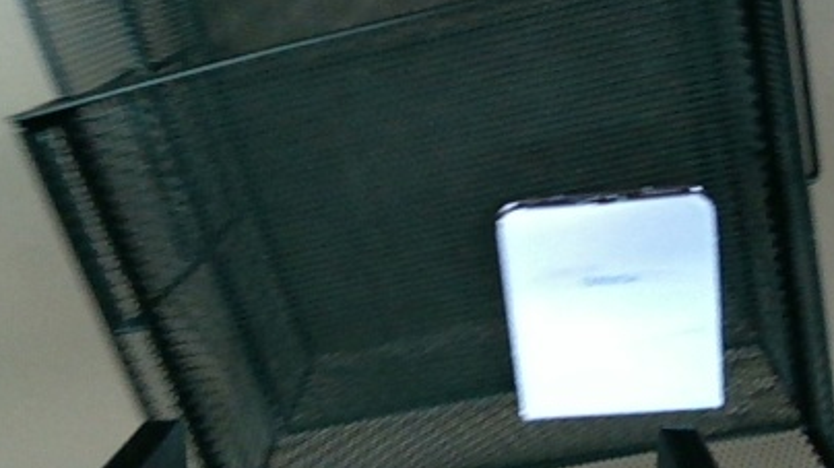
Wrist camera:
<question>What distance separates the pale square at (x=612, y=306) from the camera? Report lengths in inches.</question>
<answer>11.1</answer>
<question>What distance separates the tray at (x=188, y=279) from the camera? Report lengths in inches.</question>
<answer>13.5</answer>
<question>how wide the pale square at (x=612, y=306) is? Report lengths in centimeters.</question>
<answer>7.7</answer>
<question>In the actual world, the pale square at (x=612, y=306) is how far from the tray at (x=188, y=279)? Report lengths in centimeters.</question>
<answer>18.3</answer>
